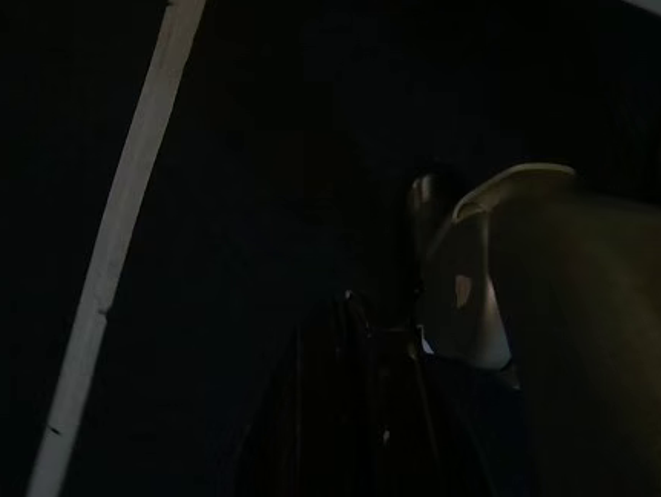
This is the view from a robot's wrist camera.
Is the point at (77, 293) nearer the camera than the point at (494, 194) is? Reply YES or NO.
NO
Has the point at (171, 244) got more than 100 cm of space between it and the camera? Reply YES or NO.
NO
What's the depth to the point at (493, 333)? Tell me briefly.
It's 25.7 cm away.
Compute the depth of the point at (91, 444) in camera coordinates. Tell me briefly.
Somewhere near 67.1 cm.
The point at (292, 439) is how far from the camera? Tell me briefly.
Roughly 7.1 cm.
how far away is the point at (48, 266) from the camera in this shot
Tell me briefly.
Around 63.3 cm.
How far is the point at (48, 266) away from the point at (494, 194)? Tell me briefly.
Best guess: 51.2 cm.
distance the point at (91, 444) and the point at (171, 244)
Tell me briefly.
About 24.7 cm.
